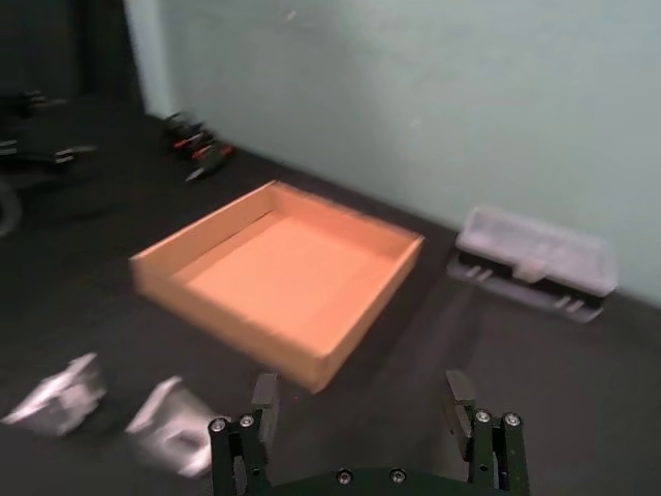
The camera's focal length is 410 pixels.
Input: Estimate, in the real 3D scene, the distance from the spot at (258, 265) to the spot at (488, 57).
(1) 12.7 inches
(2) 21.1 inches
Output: 2
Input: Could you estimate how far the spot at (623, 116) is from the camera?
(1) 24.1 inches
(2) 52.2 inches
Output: 1
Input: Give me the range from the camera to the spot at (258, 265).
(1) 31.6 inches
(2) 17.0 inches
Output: 2
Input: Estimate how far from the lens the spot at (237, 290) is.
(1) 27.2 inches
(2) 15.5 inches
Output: 2
